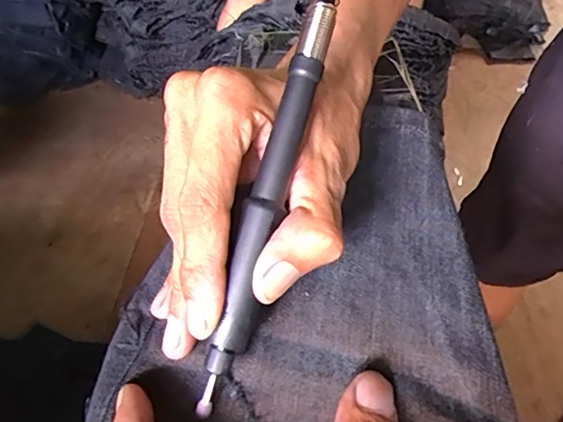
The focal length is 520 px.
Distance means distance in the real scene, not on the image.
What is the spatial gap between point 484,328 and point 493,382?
0.023m

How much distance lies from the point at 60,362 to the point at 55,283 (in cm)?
24.7

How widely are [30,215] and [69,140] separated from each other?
281 mm

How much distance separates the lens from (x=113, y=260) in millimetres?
1326

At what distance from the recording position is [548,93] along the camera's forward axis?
527 mm

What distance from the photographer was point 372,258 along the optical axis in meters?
0.250

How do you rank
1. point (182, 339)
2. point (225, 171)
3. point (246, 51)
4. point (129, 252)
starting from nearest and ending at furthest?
point (225, 171)
point (182, 339)
point (246, 51)
point (129, 252)

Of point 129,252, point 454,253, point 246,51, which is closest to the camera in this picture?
point 454,253

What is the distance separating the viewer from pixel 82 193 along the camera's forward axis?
1.451m

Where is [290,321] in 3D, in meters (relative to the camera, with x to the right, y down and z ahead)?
(0.004, 0.048, 0.233)

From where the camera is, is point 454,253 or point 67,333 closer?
point 454,253

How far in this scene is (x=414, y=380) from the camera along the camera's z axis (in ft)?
0.701

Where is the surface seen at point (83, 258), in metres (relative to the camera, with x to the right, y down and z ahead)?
(-0.505, 0.118, 1.328)

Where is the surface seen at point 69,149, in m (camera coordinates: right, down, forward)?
(-0.644, -0.189, 1.554)

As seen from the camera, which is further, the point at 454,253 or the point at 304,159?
the point at 454,253

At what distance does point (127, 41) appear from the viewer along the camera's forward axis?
4.936ft

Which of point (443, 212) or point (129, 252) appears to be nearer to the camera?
point (443, 212)

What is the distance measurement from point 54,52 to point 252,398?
5.563 ft

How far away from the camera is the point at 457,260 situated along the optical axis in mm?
248

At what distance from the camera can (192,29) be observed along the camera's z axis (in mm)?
1468

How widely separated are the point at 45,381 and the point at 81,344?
0.121 m

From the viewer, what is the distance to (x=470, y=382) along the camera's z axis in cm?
21.4

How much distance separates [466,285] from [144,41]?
141.8 centimetres
